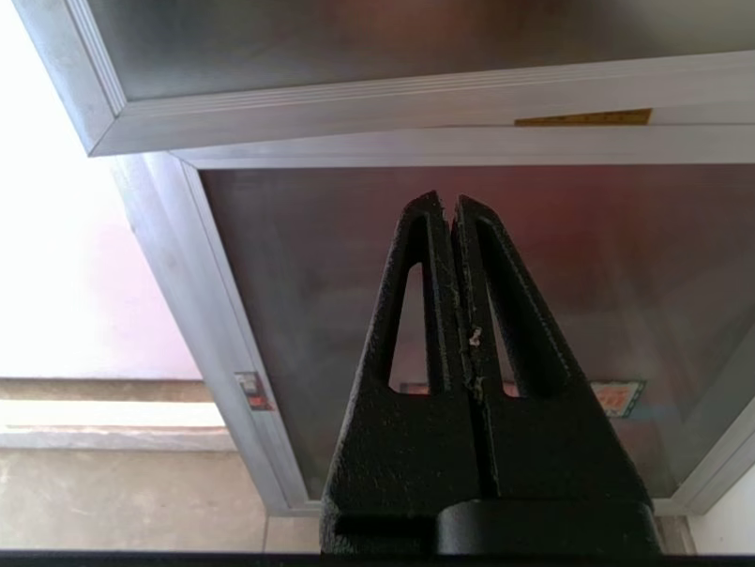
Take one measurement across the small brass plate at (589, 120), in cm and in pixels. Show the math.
Real size ≈ 8.8 cm
Opposite edges: (520, 126), (651, 116)
Size in the image = sqrt((651 - 520)^2 + (126 - 116)^2) = 131 px
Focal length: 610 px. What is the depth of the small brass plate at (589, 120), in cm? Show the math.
Depth = focal length * real size / size in the image = 610 * 8.8 / 131 = 41.0 cm
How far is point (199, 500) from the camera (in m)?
1.134
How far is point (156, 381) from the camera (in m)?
1.131
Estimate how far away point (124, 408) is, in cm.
113.7
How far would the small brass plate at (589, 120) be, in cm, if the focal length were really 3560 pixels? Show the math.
Depth = focal length * real size / size in the image = 3560 * 8.8 / 131 = 239.1 cm
